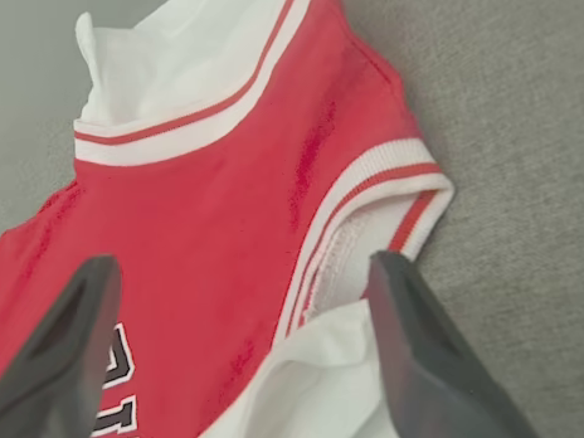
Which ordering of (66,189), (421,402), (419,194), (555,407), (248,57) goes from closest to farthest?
(421,402) → (555,407) → (419,194) → (248,57) → (66,189)

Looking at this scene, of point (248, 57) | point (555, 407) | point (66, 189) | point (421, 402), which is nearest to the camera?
point (421, 402)

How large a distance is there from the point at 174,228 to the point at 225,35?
78 mm

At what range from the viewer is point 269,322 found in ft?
0.636

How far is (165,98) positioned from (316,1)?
0.266 feet

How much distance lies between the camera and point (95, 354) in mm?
85

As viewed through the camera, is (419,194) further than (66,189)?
No

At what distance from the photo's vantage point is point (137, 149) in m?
0.259

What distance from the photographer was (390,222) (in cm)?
17.8

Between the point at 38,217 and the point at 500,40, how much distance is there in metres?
0.265

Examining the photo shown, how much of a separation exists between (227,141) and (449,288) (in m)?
0.104

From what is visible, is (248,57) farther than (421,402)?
Yes

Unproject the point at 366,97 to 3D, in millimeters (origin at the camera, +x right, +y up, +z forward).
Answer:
(23, 37, 193)

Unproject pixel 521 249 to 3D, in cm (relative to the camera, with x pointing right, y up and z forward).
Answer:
(5.6, -0.8, 15.8)

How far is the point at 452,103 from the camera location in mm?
187

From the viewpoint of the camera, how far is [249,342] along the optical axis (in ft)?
0.646

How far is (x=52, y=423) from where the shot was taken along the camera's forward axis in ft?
0.238

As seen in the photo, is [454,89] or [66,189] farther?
[66,189]

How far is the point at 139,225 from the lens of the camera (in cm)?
25.9

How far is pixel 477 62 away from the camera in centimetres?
18.6

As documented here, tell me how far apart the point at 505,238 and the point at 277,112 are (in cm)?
9.0

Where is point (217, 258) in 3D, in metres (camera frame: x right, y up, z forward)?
(-0.027, -0.014, 0.220)

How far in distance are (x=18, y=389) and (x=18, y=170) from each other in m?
0.382
